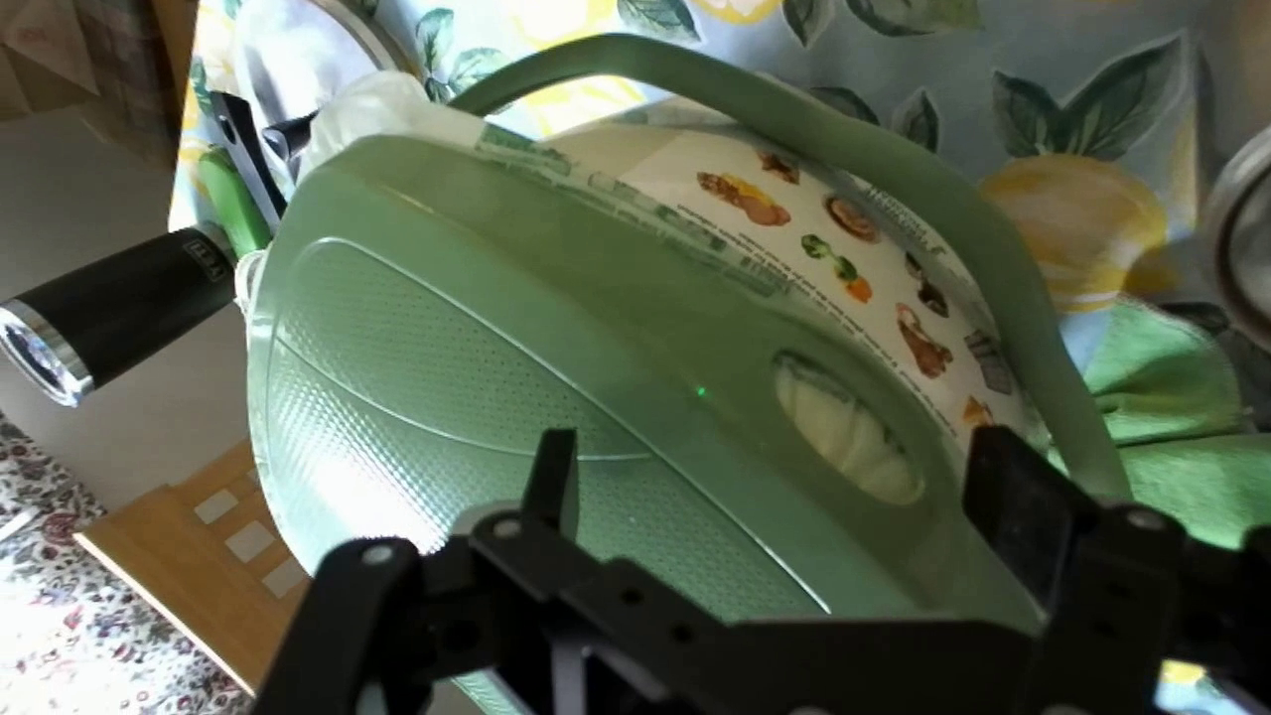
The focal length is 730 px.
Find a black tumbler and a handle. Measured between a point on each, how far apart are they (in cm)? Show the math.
Black tumbler: at (130, 308), depth: about 59.2 cm
Handle: at (864, 149), depth: about 22.9 cm
Difference across the image: about 48.4 cm
Depth difference = 59.2 - 22.9 = 36.3 cm
Total distance = sqrt(difference across the image^2 + depth difference^2) = sqrt(48.4^2 + 36.3^2) = 60.5 cm
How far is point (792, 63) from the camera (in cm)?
29.9
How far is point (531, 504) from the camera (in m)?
0.126
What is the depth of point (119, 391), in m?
1.351
